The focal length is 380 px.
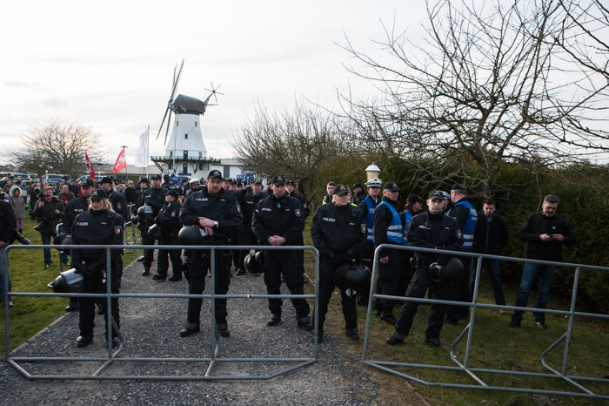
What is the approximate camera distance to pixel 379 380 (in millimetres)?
4023

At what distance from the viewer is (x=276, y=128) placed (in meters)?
19.6

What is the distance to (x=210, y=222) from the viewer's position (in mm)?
4996

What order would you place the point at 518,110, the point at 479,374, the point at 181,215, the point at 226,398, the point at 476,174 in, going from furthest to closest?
the point at 476,174 → the point at 518,110 → the point at 181,215 → the point at 479,374 → the point at 226,398

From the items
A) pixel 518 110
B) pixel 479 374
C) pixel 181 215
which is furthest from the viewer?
pixel 518 110

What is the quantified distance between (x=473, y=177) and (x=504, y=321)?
345cm

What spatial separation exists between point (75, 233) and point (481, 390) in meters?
5.14

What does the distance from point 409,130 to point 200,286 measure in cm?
539

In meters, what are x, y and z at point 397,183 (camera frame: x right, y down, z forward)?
(2.49, -0.53, 10.12)

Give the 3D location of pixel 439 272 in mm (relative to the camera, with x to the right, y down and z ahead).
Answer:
(1664, 851, 4625)

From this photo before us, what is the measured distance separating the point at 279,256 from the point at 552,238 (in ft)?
13.7

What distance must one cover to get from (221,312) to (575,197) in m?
6.62

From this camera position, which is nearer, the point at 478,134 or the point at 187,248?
the point at 187,248

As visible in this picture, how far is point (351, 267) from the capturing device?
4.78 metres

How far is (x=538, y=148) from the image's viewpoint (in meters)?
6.62

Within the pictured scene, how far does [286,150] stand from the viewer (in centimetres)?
1897

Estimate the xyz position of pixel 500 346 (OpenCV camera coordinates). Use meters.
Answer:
(2.69, 1.96, 5.16)

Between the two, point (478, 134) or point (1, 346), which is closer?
point (1, 346)

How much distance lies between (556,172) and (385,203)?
3.12 meters

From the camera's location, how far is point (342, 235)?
4.91 metres

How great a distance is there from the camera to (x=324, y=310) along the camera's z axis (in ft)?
16.4

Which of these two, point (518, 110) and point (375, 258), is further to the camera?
point (518, 110)

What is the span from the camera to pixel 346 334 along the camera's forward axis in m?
5.21
